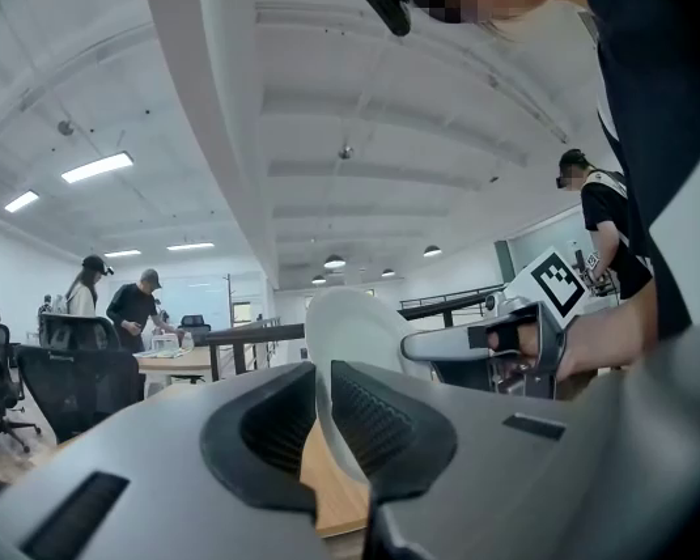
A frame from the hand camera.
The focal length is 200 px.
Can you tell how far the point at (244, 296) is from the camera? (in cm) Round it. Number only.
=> 570
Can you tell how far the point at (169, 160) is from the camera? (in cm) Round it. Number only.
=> 217
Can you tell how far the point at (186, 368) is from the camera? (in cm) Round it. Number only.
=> 108
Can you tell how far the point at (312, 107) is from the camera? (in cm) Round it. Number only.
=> 204
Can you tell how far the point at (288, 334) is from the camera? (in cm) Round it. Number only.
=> 105
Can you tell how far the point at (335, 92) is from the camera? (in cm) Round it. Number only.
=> 194
